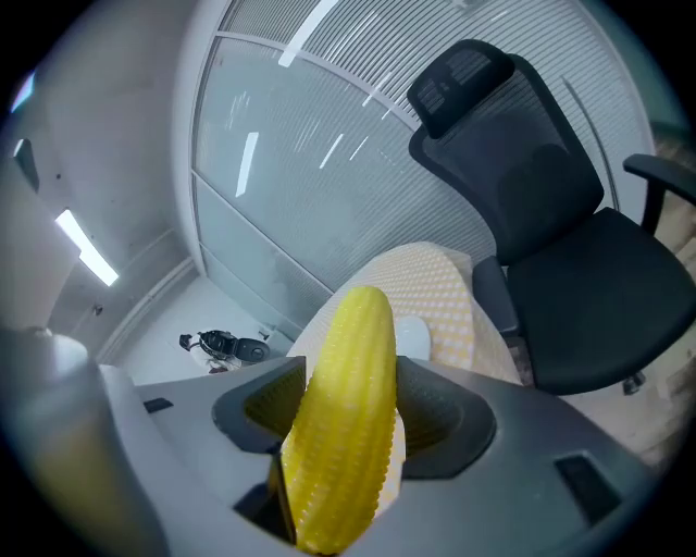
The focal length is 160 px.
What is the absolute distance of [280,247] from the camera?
3.861ft

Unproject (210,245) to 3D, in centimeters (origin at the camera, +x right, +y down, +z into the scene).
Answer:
(-166.6, -41.0, 162.4)

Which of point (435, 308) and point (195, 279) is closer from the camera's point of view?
point (435, 308)

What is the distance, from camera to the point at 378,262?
0.702 metres

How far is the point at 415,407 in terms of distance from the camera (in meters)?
0.066

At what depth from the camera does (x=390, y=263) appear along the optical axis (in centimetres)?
58.9

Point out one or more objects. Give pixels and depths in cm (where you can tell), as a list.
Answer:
- corn cob (343, 435)
- plate (414, 335): 25.1 cm

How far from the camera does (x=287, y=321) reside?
82.78 inches

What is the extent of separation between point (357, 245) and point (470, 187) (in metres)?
0.618

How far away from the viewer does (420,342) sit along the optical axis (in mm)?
233

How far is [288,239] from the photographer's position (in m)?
1.094

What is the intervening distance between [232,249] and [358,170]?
1.495 meters

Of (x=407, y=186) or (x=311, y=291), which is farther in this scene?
(x=311, y=291)

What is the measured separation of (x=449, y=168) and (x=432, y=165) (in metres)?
0.057

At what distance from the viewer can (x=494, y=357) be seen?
0.598 ft

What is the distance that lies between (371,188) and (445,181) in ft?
1.092

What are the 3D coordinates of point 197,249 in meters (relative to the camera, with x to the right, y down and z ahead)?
(-2.150, -0.422, 1.837)

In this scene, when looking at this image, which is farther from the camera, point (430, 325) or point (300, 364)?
point (430, 325)
